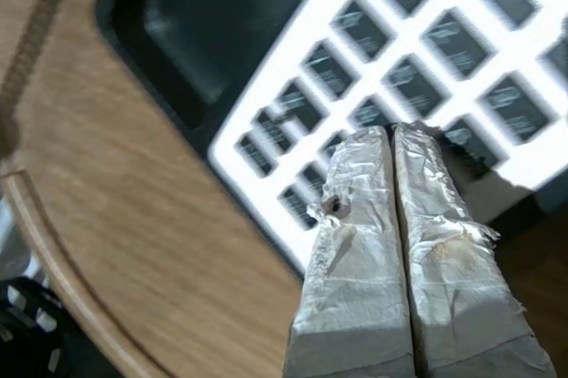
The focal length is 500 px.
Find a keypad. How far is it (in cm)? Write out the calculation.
Position in the image: (453, 48)
Opposite edges: (438, 22), (477, 67)
Apparent size = √((477 - 438)² + (67 - 22)²) = 60 px
Physical size ≈ 1.3 cm
Distance from the camera = focal length × physical size / apparent size = 500 × 1.3 / 60 = 10.8 cm
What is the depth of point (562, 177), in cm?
11.1
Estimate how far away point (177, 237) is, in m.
0.232
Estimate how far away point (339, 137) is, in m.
0.136
